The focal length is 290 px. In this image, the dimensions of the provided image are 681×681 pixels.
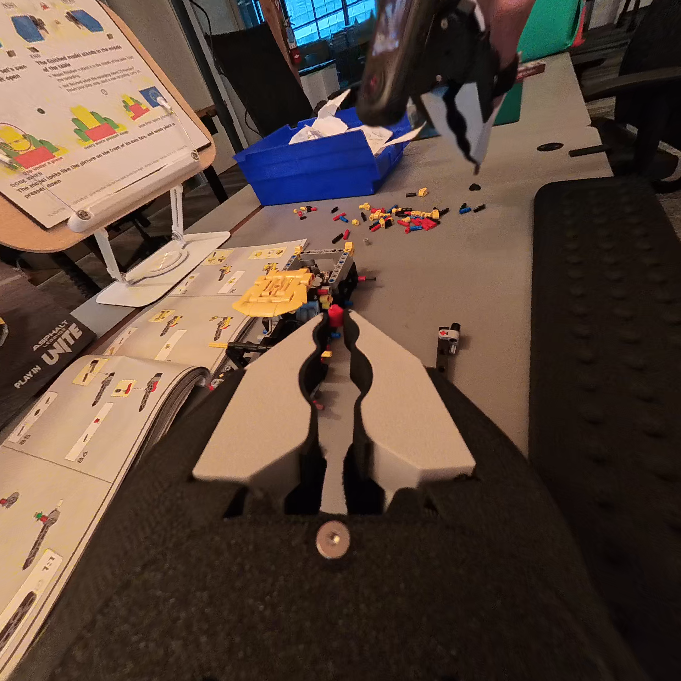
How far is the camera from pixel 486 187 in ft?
1.379

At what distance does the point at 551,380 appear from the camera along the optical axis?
181 mm

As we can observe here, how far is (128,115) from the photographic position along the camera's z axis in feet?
1.314

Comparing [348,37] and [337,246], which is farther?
[348,37]

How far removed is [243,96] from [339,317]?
4.760 ft

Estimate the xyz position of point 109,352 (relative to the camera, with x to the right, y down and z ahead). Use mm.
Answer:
(-291, 15, 359)

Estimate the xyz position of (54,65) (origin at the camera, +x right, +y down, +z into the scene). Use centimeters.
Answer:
(-35.0, -33.7, 35.0)

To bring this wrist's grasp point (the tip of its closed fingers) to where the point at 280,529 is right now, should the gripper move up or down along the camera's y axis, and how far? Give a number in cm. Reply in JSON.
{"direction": "down", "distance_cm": 4.8}

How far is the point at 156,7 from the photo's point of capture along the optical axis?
3.366 meters

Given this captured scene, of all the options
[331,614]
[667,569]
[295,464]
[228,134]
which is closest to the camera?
[331,614]

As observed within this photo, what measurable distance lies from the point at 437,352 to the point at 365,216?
0.994 ft

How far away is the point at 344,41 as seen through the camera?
492.9 centimetres

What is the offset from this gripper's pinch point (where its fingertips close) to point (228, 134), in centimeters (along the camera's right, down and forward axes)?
(-28.4, -51.1, 57.5)

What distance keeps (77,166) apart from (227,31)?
6111 millimetres

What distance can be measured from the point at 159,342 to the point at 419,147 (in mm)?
654

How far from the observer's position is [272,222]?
0.547 meters

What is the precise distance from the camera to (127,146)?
1.289 ft

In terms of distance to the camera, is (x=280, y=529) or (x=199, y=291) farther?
(x=199, y=291)

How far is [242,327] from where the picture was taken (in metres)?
0.323

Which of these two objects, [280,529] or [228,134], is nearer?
[280,529]

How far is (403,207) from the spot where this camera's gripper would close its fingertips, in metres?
0.363

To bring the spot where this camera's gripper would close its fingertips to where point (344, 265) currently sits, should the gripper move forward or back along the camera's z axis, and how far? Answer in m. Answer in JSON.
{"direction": "forward", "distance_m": 0.147}

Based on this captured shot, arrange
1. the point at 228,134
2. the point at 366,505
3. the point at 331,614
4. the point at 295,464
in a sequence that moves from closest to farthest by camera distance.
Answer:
1. the point at 331,614
2. the point at 295,464
3. the point at 366,505
4. the point at 228,134

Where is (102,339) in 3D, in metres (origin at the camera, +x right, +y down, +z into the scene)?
(-0.337, -0.002, 0.404)

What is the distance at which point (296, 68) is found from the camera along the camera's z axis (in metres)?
3.568

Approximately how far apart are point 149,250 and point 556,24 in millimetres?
2583

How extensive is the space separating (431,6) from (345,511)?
35.5 centimetres
